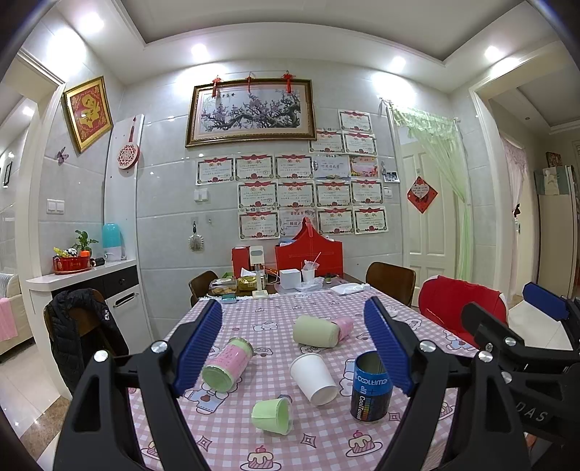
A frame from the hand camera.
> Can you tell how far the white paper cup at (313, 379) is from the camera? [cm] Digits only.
33.1
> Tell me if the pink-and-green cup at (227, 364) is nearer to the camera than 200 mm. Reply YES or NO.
NO
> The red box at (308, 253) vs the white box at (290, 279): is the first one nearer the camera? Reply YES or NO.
NO
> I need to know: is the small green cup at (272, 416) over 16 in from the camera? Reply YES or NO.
NO
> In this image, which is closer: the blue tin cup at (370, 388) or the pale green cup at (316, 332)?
blue tin cup
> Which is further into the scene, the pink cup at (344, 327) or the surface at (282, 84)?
surface at (282, 84)
